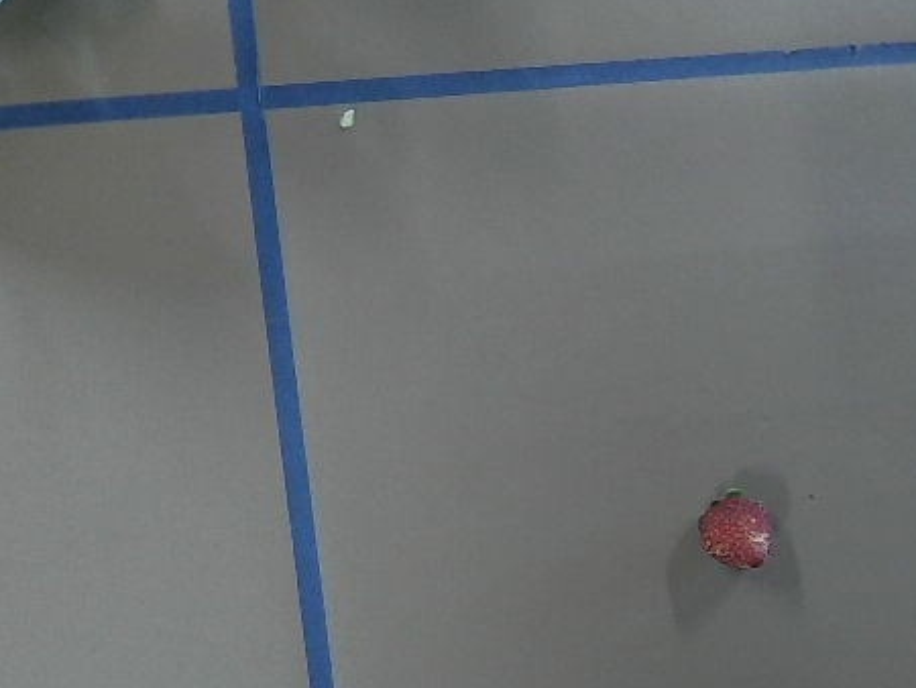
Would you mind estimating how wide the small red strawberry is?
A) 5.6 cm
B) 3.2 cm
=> B) 3.2 cm
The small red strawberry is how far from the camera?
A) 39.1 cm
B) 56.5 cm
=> A) 39.1 cm
